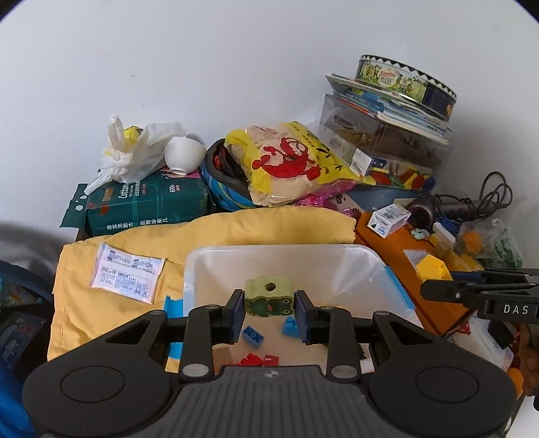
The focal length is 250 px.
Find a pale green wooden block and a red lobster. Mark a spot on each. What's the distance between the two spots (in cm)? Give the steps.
Pale green wooden block: at (268, 296), depth ≈ 13.4 cm
Red lobster: at (293, 162), depth ≈ 47.2 cm
Offset in the image plane ≈ 18.7 cm
Depth offset = 47.2 - 13.4 = 33.8 cm
Total distance = sqrt(offset in the image plane^2 + depth offset^2) = sqrt(18.7^2 + 33.8^2) = 38.6 cm
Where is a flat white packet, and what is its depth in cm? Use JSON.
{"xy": [128, 273], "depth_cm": 37.4}
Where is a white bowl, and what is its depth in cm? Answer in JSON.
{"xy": [184, 155], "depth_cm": 50.0}
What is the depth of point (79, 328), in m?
0.290
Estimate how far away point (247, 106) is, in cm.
58.9
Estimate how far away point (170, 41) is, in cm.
40.2
